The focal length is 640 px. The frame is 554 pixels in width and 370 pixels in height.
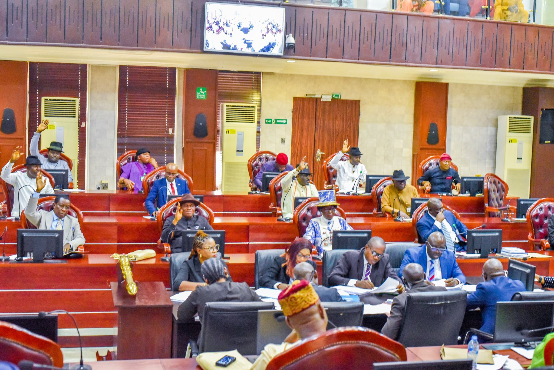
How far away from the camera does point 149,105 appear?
459 inches

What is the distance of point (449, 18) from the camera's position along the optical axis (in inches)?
424

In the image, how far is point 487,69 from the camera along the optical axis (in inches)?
435

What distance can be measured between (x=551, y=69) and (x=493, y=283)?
26.0 ft

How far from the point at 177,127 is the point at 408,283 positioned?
7.84 meters

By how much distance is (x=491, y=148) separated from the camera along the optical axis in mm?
13383

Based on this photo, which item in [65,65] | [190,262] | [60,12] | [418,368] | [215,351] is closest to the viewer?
[418,368]

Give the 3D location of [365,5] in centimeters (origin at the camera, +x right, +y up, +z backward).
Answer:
(147, 298, -1055)

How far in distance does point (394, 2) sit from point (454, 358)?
8.36 metres

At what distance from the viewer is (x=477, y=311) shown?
5.19 m

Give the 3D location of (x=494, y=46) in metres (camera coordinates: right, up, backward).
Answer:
(3.76, 2.40, -11.01)

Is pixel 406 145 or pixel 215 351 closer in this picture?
pixel 215 351

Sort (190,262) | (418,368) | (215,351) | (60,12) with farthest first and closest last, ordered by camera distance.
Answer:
(60,12), (190,262), (215,351), (418,368)

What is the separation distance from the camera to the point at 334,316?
391cm

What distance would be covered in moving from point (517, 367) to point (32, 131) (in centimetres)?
976

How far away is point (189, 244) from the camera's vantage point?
5984 millimetres

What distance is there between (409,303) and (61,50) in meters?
7.77

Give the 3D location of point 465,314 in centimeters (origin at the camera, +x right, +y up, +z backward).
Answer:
(151, -104, -511)

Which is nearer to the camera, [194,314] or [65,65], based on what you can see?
[194,314]

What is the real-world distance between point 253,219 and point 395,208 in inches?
79.9

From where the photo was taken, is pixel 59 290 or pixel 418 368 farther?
pixel 59 290

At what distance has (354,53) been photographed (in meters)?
10.5

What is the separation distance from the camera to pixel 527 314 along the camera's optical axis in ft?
13.3
